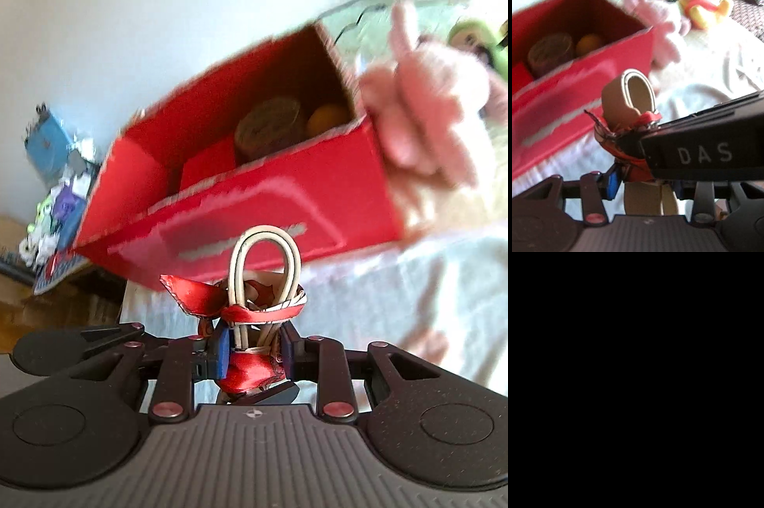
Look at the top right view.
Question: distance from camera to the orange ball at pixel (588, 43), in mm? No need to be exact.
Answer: Its depth is about 280mm.

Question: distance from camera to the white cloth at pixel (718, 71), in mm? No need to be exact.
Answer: Its depth is about 329mm.

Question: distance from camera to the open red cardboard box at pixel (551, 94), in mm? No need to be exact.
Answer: Its depth is about 174mm.

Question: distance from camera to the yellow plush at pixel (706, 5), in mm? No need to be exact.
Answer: Its depth is about 354mm.

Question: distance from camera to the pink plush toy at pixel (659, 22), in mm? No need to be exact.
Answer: Its depth is about 250mm.

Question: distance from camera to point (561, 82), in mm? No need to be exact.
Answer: Its depth is about 172mm.

